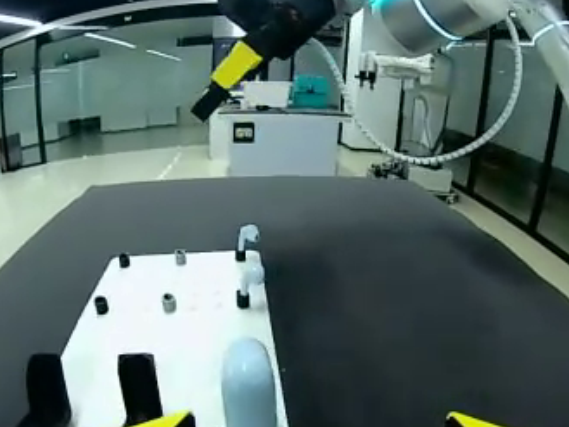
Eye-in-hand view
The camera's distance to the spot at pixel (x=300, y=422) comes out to 0.18 m.
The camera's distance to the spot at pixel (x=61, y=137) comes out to 4.57 m.
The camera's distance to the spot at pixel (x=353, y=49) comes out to 4.31 m.
